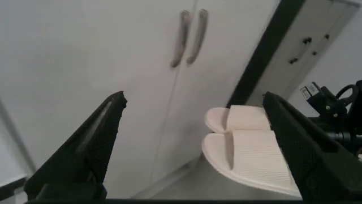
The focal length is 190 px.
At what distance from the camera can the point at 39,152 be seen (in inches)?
8.25

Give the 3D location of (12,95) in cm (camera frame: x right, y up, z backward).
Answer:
(-15.5, 0.7, -16.7)

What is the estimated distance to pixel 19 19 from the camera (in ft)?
0.484

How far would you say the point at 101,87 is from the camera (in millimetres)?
229

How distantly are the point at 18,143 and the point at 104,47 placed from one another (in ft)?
0.443

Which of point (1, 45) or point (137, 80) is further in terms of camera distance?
point (137, 80)

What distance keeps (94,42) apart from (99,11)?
3.2 cm

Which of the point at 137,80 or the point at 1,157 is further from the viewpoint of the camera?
the point at 137,80

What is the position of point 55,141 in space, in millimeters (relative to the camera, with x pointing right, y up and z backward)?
(-150, -46, -218)

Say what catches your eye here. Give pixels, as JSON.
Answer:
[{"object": "handles", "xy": [182, 38]}]

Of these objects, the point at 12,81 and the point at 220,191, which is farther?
the point at 220,191

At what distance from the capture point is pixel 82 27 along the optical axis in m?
0.183

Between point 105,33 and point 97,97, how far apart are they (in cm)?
7.9

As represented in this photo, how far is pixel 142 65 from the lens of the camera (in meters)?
0.262

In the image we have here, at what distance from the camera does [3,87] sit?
0.159 m

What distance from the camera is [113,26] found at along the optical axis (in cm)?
20.5

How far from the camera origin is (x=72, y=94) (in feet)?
0.678
